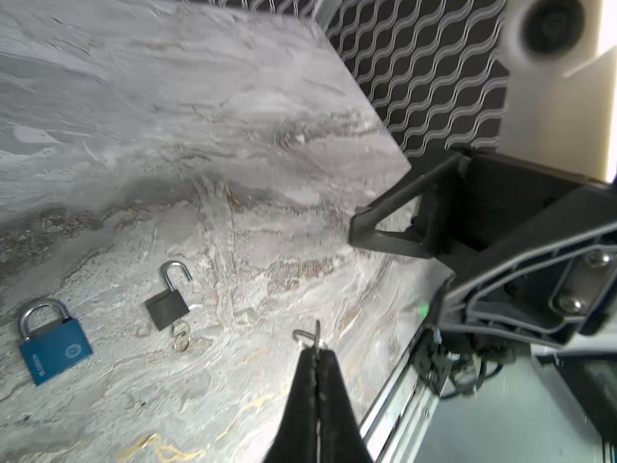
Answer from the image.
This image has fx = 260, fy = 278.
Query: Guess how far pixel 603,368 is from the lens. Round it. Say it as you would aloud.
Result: Fifty-eight centimetres
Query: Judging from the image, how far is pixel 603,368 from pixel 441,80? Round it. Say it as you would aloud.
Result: Seventy-three centimetres
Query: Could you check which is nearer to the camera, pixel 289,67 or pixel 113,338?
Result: Pixel 113,338
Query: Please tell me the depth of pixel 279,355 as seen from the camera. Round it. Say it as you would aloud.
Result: Thirty-four centimetres
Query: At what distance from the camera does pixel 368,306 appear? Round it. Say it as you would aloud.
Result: Forty-three centimetres
